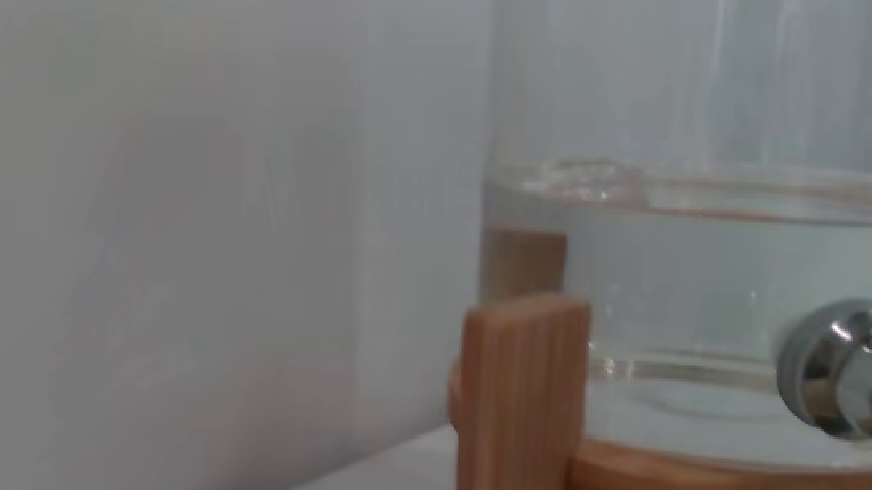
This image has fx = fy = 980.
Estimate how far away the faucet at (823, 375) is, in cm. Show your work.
True size ≈ 2.9 cm
Edge pixels: (823, 307), (823, 429)
Size in the image = 429 − 307 = 122 px
Distance = focal length × true size / size in the image = 980 × 2.9 / 122 = 23.3 cm
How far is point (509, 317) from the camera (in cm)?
23.6
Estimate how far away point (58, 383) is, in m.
0.373
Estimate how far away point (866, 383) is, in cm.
22.5
